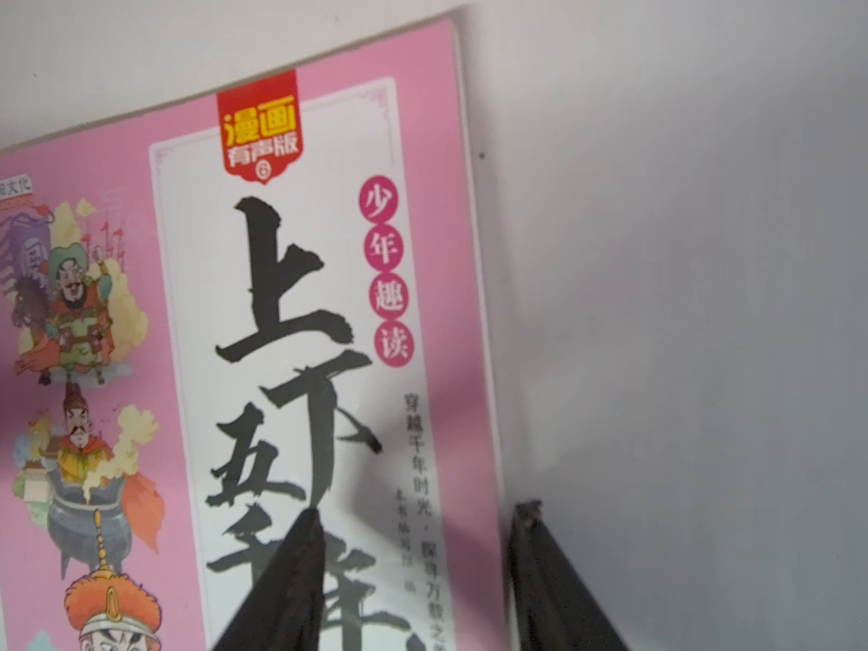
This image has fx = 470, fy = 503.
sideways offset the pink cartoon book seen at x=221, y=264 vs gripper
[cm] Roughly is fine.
5 to the left
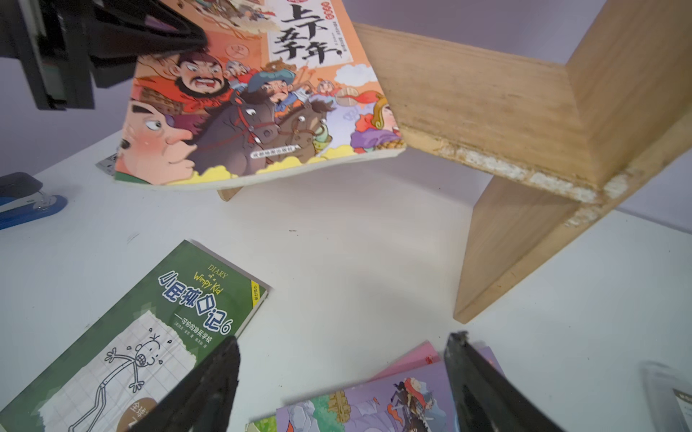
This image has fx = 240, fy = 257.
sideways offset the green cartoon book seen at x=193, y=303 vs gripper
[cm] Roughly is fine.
18 to the left
